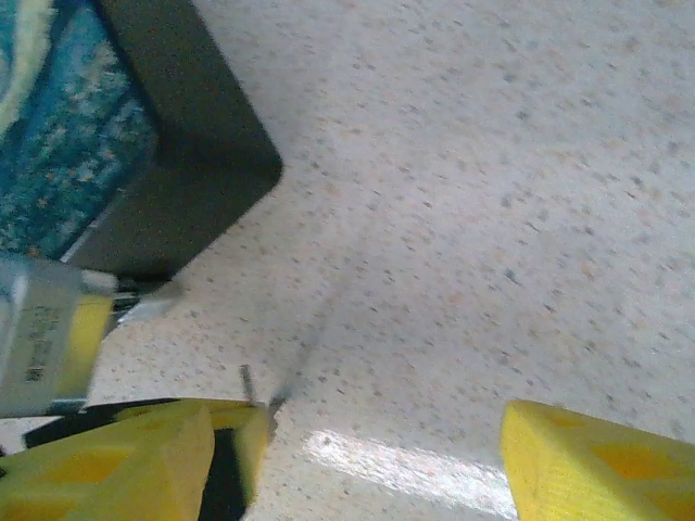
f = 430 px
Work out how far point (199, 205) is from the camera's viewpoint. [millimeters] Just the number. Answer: 206
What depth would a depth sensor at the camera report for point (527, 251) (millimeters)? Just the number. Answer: 181
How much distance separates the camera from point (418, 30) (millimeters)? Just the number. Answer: 197
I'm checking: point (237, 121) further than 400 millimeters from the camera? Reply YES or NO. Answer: NO
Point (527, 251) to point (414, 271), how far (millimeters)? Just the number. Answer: 51
